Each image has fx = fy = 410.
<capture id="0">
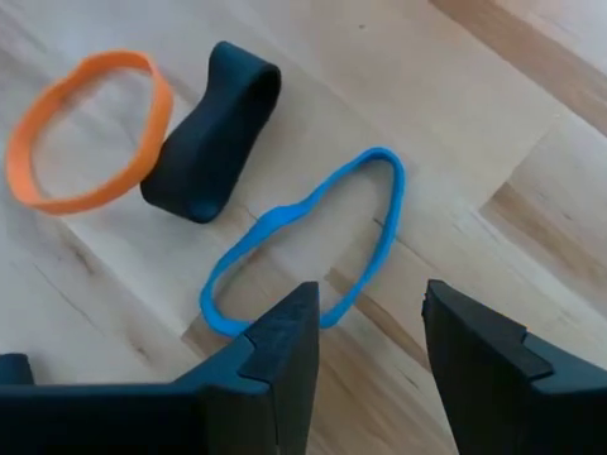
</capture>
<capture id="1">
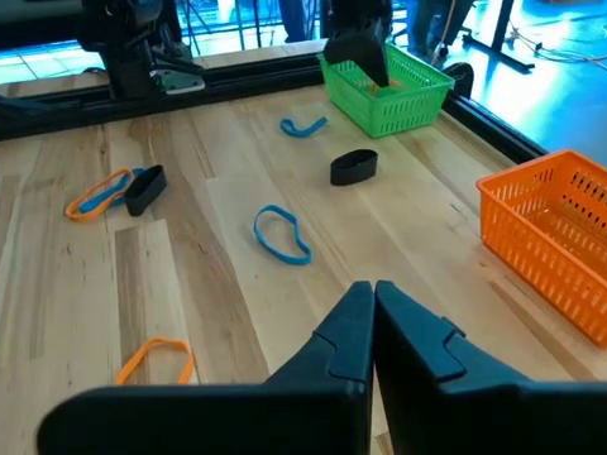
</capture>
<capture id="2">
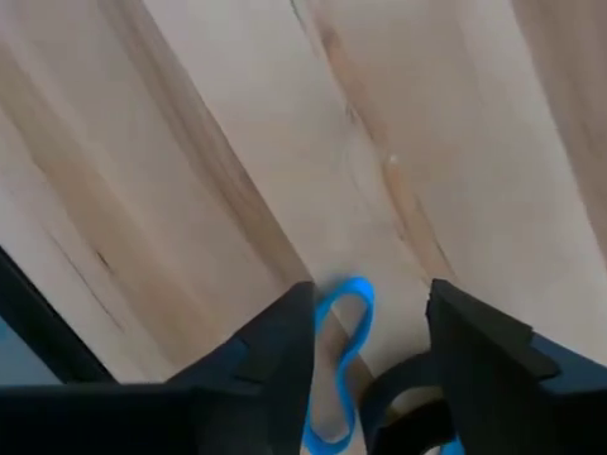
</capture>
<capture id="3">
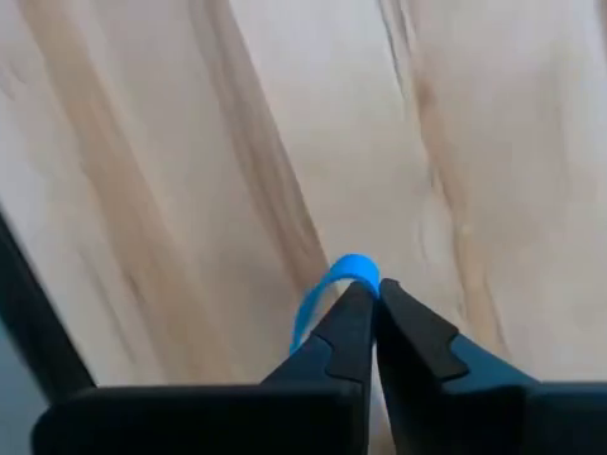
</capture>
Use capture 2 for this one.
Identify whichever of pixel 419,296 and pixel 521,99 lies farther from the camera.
Pixel 419,296
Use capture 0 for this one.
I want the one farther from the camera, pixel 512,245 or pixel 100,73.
Pixel 100,73
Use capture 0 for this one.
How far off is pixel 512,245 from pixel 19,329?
15.8 centimeters
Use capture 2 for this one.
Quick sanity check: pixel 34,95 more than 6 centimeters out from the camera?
Yes
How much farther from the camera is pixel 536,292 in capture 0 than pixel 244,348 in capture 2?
4.8 centimeters
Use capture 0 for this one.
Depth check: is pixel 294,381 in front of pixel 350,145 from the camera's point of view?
Yes
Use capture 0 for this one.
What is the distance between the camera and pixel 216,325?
12.8 centimeters
